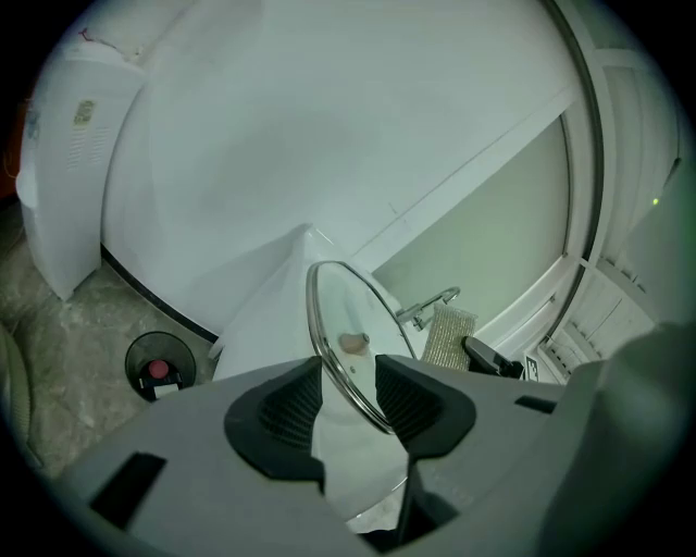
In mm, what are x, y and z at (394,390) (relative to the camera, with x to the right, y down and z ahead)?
(24, 60, 76)

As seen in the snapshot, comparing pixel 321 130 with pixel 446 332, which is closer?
pixel 446 332

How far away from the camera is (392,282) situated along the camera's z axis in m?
0.783

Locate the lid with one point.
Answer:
(339,309)

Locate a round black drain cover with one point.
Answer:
[161, 368]

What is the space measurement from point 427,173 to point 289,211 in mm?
404

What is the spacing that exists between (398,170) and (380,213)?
0.430 feet

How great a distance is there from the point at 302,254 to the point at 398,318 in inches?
19.35

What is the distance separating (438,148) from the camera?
35.9cm

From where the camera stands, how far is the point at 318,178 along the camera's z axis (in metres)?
0.377

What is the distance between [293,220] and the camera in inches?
16.70

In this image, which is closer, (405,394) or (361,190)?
(405,394)

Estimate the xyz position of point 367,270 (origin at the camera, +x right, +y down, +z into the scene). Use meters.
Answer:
(0.059, -0.025, 0.553)

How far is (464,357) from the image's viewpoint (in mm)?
223

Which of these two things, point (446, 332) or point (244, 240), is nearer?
point (446, 332)

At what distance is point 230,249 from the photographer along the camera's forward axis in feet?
1.435

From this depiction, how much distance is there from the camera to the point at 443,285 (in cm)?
84.8

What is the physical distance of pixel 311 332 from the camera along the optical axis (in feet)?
0.504

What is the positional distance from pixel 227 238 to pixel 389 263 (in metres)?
0.630
